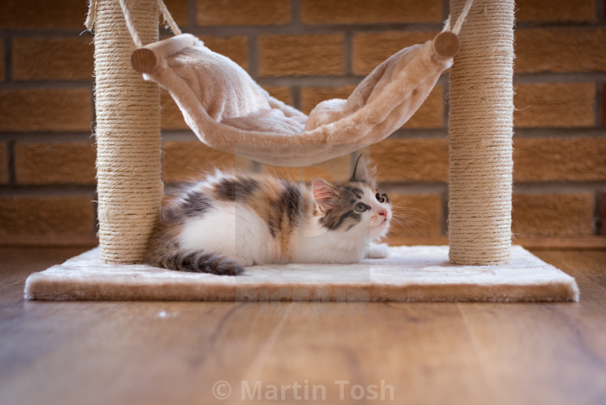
**Could you tell me how long the white fleece platform is in the real world?
[A] 107.3cm [B] 56.7cm [C] 29.9cm**
B

**distance from the white fleece platform near (x=313, y=280) to the calico kitten near (x=269, y=223)?
[A] 3.1cm [B] 6.4cm [C] 13.2cm**
C

**I need the width of the calico kitten near (x=269, y=223).
[A] 5.3cm [B] 10.2cm**
B

**What's the depth of the calico kitten near (x=269, y=223) in this frame?
[A] 30.8cm [B] 94.3cm [C] 53.9cm**
B

